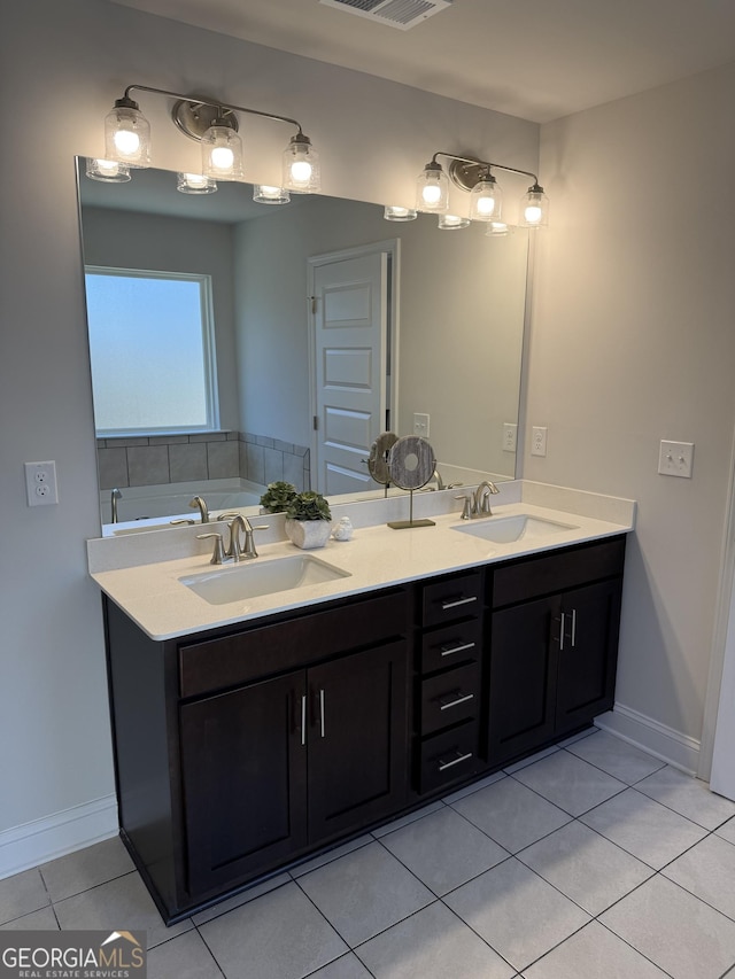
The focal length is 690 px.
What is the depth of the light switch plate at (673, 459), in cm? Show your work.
Opposite edges: (675, 441), (675, 477)
Actual size ≈ 13.2 cm
Size in the image = 477 − 441 = 36 px
Distance from the camera = focal length × actual size ÷ size in the image = 690 × 13.2 ÷ 36 = 253.0 cm
